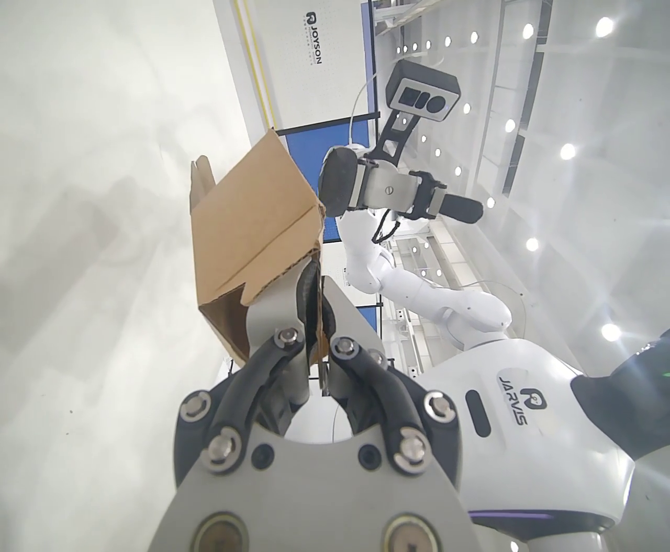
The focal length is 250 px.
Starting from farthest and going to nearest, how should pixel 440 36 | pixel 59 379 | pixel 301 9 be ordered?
1. pixel 440 36
2. pixel 301 9
3. pixel 59 379

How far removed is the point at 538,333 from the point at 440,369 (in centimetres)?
496.7

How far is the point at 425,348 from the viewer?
4.840m

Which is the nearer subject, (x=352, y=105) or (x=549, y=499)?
(x=549, y=499)

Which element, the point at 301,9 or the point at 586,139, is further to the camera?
the point at 586,139

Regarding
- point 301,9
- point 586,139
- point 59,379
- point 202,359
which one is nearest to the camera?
point 59,379

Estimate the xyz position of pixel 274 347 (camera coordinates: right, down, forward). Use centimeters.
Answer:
(-1.6, 2.3, 8.5)

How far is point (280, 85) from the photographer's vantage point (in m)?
2.444

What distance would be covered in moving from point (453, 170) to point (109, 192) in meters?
6.776

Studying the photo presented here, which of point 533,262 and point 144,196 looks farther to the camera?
point 533,262

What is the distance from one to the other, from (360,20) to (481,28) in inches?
157.54

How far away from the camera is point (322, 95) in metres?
2.451

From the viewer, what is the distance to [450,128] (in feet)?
18.169

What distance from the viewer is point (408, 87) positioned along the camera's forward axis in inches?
9.05

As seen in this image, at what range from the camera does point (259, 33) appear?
2193 mm

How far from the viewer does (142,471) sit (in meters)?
0.236

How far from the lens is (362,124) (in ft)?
8.581

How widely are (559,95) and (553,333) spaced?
11.670 feet

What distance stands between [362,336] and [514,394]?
401mm

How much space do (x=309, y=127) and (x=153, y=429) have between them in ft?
9.916

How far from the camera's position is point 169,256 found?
0.309 metres

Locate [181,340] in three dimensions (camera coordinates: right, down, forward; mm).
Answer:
(-179, 78, 319)

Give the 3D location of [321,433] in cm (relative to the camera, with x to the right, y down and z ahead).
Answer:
(0.2, 30.5, 49.3)
